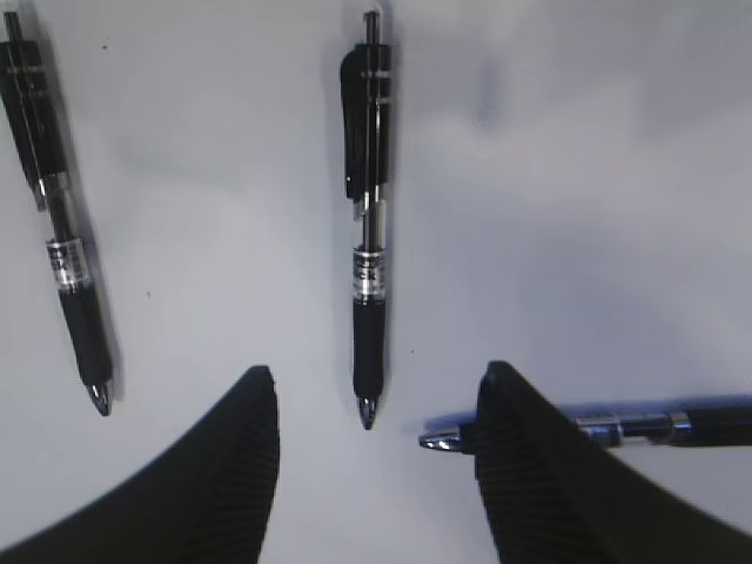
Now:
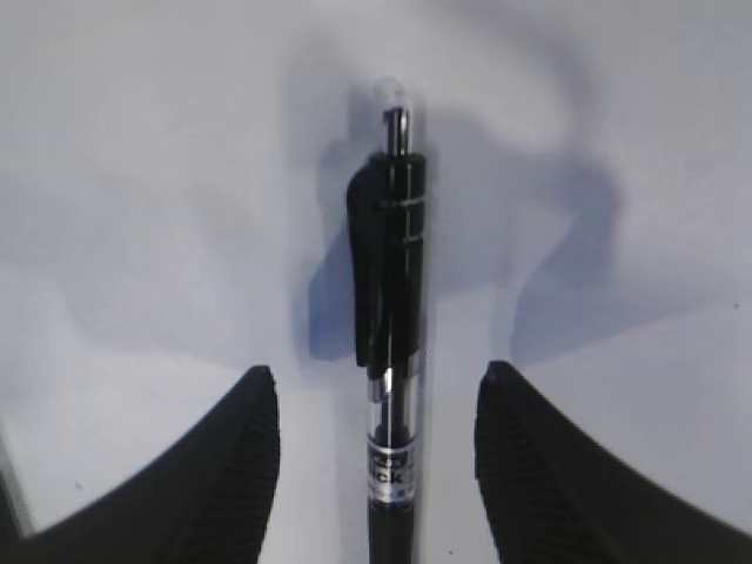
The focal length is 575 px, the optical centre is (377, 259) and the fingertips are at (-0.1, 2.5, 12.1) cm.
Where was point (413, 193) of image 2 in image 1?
[382, 67]
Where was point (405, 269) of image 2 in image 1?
[377, 122]
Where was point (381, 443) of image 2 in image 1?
[361, 249]
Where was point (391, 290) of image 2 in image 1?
[368, 134]
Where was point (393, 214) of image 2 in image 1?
[369, 82]
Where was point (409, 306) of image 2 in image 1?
[380, 146]
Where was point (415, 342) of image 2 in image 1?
[385, 176]
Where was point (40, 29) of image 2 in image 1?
out of view
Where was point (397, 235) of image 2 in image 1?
[372, 96]
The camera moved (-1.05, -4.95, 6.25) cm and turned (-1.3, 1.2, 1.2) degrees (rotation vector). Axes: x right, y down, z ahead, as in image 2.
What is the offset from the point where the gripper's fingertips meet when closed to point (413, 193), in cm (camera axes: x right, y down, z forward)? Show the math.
Match in image 1: (382, 67)
Lens distortion: small
With the camera's turn undone = (382, 67) rotated by (1.3, -1.2, -1.2) degrees = (366, 52)
Shift in y = 52 − 193 = -141 px
Pixels from centre = 52 − 259 = -207 px
Depth = (focal length × move down − pixels from centre × move ahead) ÷ shift = (575 × (-4.95) − (-207) × 6.25) ÷ (-141) = (-2846.25 − (-1293.75)) ÷ (-141) = -1552.5 ÷ (-141) = 11.0 cm
Right of the camera = (x − centre x) × depth ÷ focal length = (413 − 377) × 11.0 ÷ 575 = 0.7 cm
Down from the camera = (y − centre y) × depth ÷ focal length = (193 − 259) × 11.0 ÷ 575 = -1.3 cm
From the fingertips = (right, down, depth) − fingertips = (0.7, -1.3, 11.0) − (-0.1, 2.5, 12.1) = (0.8, -3.8, -1.1) cm
If I closed now, would that point be between the fingertips? no
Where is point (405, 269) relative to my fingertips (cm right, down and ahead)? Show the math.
Match in image 1: (377, 122)
Lens distortion: small
With the camera's turn undone = (377, 122) rotated by (1.3, -1.2, -1.2) degrees = (362, 108)
Shift in y = 108 − 269 = -161 px
Pixels from centre = 108 − 259 = -151 px
Depth = (focal length × move down − pixels from centre × move ahead) ÷ shift = (575 × (-4.95) − (-151) × 6.25) ÷ (-161) = (-2846.25 − (-943.75)) ÷ (-161) = -1902.5 ÷ (-161) = 11.8 cm
Right of the camera = (x − centre x) × depth ÷ focal length = (405 − 377) × 11.8 ÷ 575 = 0.6 cm
Down from the camera = (y − centre y) × depth ÷ focal length = (269 − 259) × 11.8 ÷ 575 = 0.2 cm
From the fingertips = (right, down, depth) − fingertips = (0.6, 0.2, 11.8) − (-0.1, 2.5, 12.1) = (0.7, -2.3, -0.3) cm
If I closed now, would that point be between the fingertips? no
